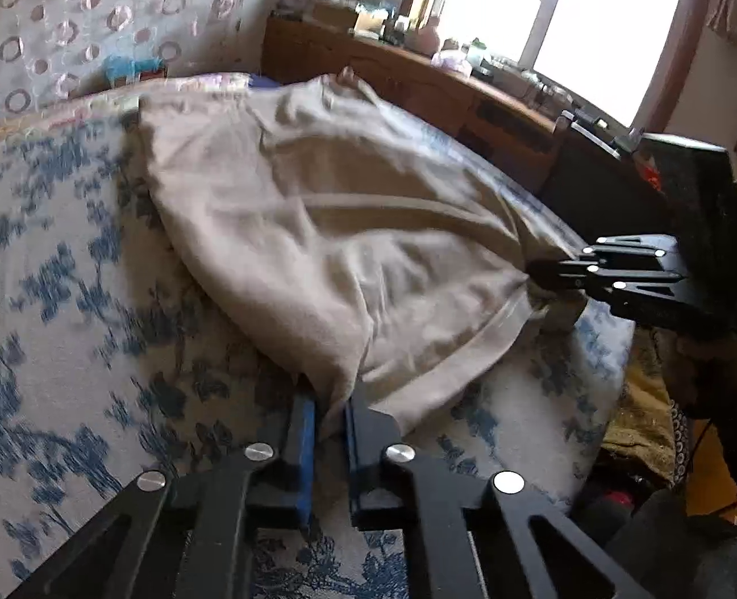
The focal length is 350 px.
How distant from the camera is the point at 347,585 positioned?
96 millimetres

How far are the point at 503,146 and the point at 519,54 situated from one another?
0.667 meters

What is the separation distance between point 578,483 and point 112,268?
27.2 cm

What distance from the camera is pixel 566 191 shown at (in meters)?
0.760

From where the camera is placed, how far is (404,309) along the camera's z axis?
0.162 m

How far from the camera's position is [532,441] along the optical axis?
6.18 inches

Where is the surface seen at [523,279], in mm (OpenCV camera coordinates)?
(97, -12, 203)

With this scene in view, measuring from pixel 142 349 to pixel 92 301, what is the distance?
0.041 metres

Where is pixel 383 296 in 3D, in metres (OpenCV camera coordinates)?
(0.007, -0.001, 0.160)

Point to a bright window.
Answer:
(567, 4)

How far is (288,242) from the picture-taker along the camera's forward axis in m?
0.161

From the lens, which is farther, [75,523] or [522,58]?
[522,58]

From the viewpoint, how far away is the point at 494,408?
0.166 metres

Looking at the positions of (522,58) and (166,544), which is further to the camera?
(522,58)

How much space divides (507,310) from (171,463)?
6.89 inches

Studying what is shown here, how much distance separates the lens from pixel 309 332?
4.75 inches

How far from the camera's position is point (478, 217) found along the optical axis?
20.7 cm

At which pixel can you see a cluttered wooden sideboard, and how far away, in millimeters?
(453,95), 1191 millimeters

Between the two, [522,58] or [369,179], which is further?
[522,58]
